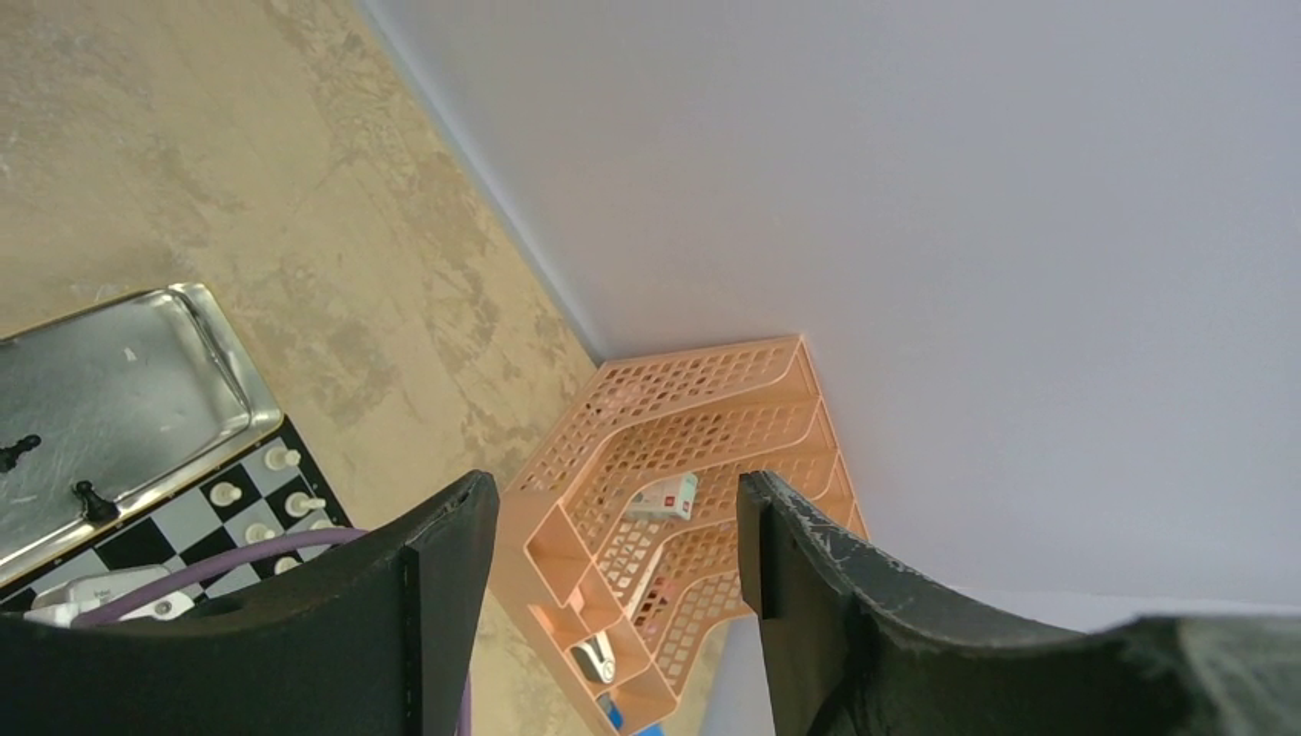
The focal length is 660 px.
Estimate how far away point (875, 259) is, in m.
0.645
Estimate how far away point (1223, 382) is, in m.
0.616
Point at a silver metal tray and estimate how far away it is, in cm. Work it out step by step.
Location: (137, 391)
Opposite edges: (48, 324), (146, 508)
Span in the image = √((146 − 48)² + (508 − 324)²) = 208 px
Real span ≈ 12.7 cm
Depth = focal length × real span / span in the image = 660 × 12.7 / 208 = 40.3 cm
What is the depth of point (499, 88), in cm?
65.1
